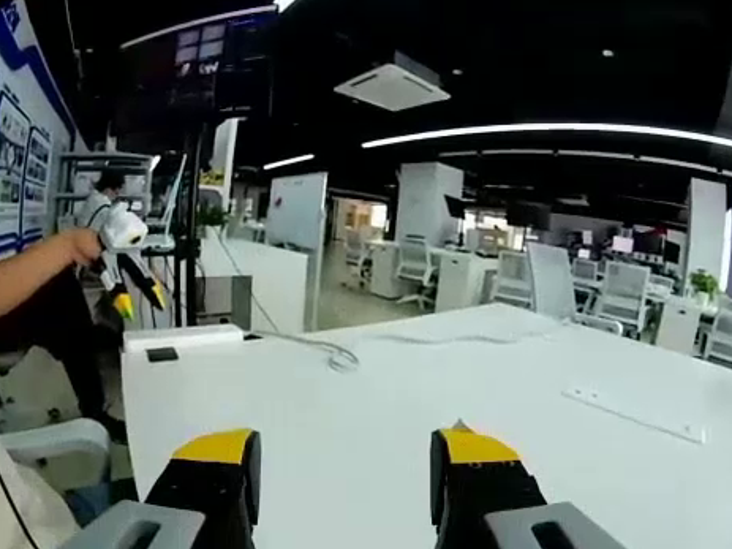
In this image, the depth of the point at (304,184) is roughly 261.1 cm.
The point at (83,192) sits 345.4 cm from the camera.
Going straight from the point at (421,416) to the point at (470,461) covers 33.4 cm.
The z-distance from the camera to the point at (139,350) is 44.5 cm.
Of the point at (470,461) and the point at (421,416), the camera is farther from the point at (421,416).
The camera depth at the point at (593,121) is 290.4 cm.
